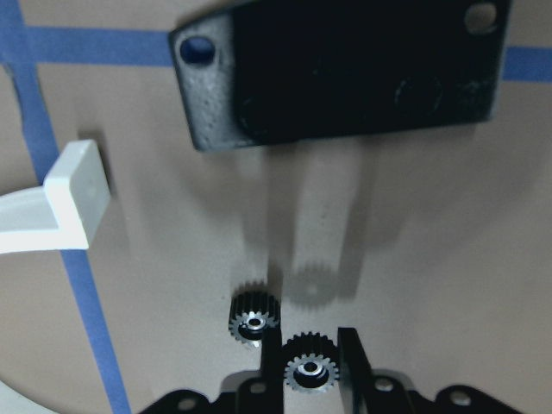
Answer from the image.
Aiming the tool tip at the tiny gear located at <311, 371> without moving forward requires 0 millimetres to the right and 3 millimetres down.
